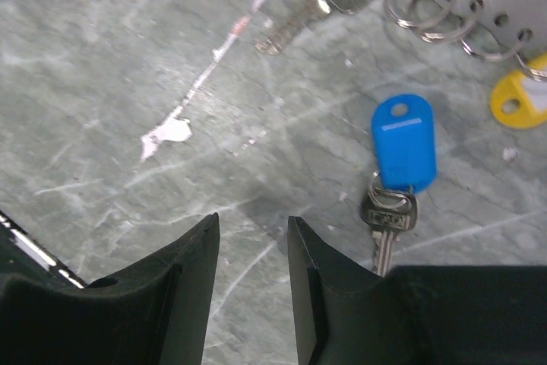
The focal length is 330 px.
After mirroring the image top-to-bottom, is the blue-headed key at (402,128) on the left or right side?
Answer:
right
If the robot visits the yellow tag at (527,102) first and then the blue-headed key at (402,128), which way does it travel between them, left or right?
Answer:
left
